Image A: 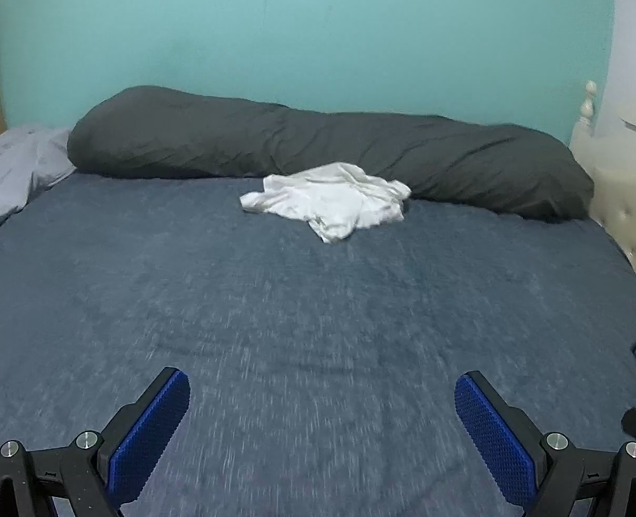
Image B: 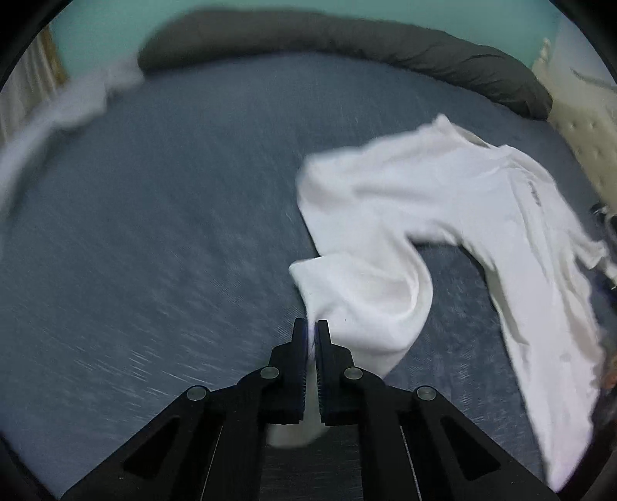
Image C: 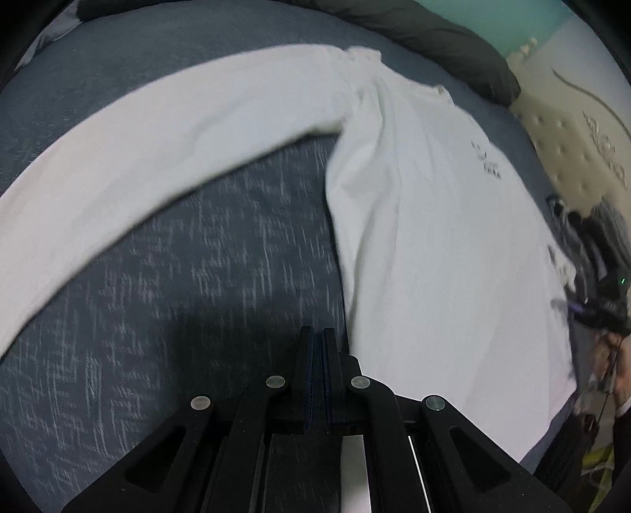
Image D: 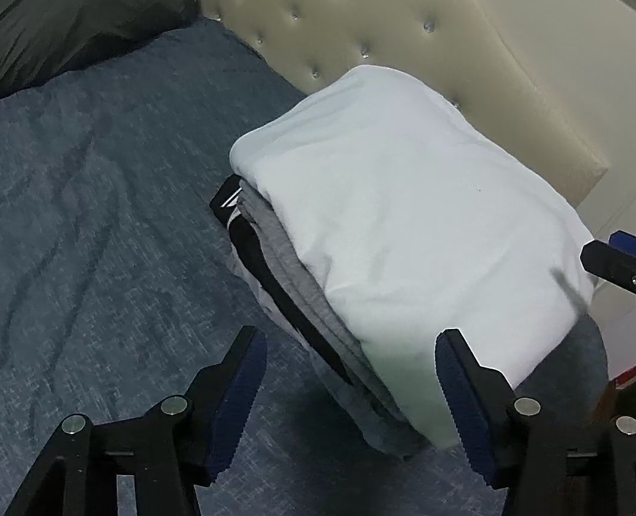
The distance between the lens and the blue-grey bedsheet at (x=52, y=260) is 41.2 cm.
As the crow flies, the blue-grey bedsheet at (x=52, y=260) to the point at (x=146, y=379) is 22.4 cm.
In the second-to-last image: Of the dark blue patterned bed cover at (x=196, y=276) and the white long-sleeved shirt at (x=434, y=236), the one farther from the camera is the white long-sleeved shirt.
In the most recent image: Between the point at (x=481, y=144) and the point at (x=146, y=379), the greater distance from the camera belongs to the point at (x=146, y=379).
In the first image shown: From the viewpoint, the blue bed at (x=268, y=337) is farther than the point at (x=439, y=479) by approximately 15.9 cm.
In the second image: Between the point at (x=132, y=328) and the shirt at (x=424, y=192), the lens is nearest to the point at (x=132, y=328).
